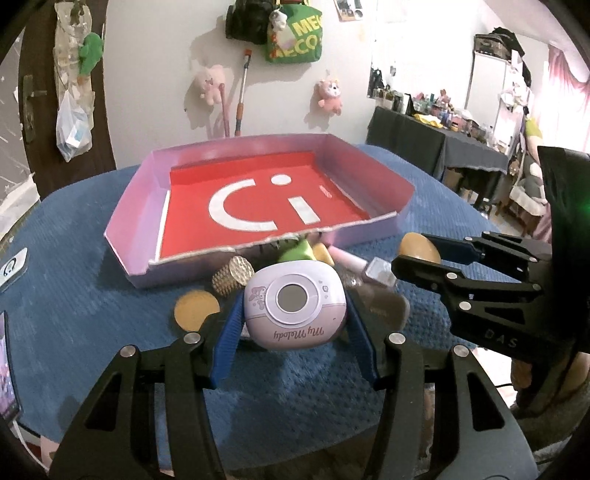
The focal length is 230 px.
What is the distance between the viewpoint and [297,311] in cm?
9.5

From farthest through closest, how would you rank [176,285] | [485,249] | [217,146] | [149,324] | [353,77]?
[353,77], [217,146], [176,285], [149,324], [485,249]

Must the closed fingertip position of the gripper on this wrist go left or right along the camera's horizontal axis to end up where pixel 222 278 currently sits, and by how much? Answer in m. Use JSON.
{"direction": "left", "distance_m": 0.057}

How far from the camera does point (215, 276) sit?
0.184 m

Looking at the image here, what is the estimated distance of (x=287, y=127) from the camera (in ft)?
4.517

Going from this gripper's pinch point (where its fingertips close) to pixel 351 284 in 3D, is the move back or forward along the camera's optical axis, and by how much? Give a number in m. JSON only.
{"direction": "forward", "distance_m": 0.049}

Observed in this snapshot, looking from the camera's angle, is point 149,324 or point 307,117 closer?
point 149,324

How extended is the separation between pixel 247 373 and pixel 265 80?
1.439 meters

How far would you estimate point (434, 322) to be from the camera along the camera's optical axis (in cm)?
17.3

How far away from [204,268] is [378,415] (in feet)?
0.600

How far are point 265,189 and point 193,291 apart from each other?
20.9 cm

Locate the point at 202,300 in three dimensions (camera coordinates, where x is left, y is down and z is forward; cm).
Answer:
(7.2, 5.1, 16.6)

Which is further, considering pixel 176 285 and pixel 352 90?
pixel 352 90

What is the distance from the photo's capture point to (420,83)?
136.2cm

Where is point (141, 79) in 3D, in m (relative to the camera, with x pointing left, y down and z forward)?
(0.883, -0.910, 0.865)

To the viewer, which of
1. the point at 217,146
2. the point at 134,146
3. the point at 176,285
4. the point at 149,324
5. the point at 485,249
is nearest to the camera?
the point at 485,249

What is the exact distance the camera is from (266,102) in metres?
1.229

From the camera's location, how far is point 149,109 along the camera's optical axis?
1008 millimetres

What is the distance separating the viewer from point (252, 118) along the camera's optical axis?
126.7cm

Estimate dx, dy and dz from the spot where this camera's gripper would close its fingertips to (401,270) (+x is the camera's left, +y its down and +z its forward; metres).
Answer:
(-0.077, -0.010, 0.017)

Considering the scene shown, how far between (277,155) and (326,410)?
0.365 meters

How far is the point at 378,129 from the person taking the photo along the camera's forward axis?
145.0 centimetres

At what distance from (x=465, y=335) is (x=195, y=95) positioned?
1.471 m

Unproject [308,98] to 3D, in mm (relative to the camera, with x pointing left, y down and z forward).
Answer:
(-103, -888, 1279)

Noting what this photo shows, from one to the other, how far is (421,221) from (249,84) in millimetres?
1281

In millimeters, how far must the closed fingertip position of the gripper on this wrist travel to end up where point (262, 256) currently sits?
73
